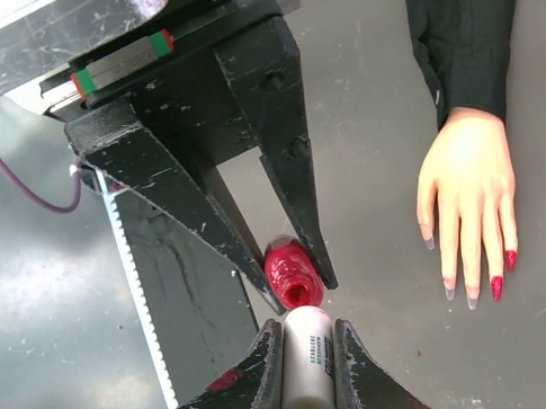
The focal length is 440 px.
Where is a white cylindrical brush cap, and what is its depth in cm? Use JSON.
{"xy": [307, 379], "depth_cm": 11.4}
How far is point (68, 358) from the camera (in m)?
0.52
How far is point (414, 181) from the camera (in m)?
0.45
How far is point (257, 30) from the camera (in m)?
0.12
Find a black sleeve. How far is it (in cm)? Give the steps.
Pixel: (461, 34)
Edge pixels: (418, 61), (508, 61)
Apparent size = 508 - 418 = 90 px
True size ~ 8.4 cm
Distance from the camera = focal length * true size / apparent size = 440 * 8.4 / 90 = 41.1 cm
